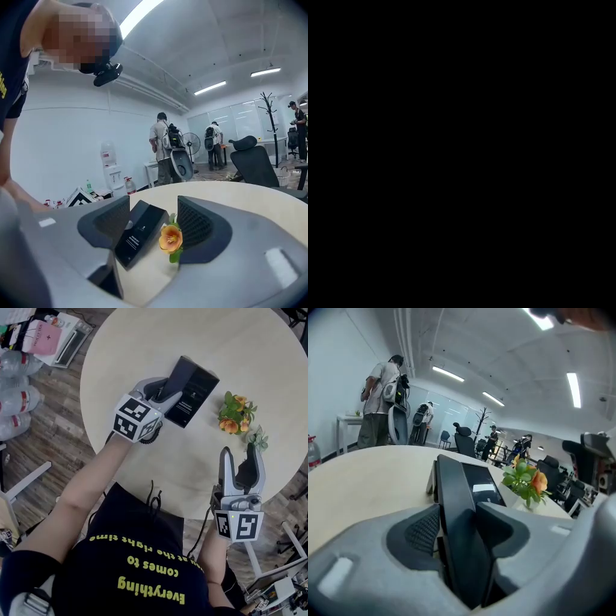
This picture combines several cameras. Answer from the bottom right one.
please estimate depth for the point at 477,448
The point at 477,448 has a depth from the camera of 512 centimeters.
please estimate depth for the point at 416,432
The point at 416,432 has a depth from the camera of 297 centimeters.
please estimate depth for the point at 532,484
The point at 532,484 has a depth from the camera of 16 centimeters.
please estimate depth for the point at 418,463
The point at 418,463 has a depth from the camera of 35 centimeters.
please estimate depth for the point at 523,400
The point at 523,400 has a depth from the camera of 364 centimeters.
please estimate depth for the point at 417,435
The point at 417,435 has a depth from the camera of 319 centimeters.
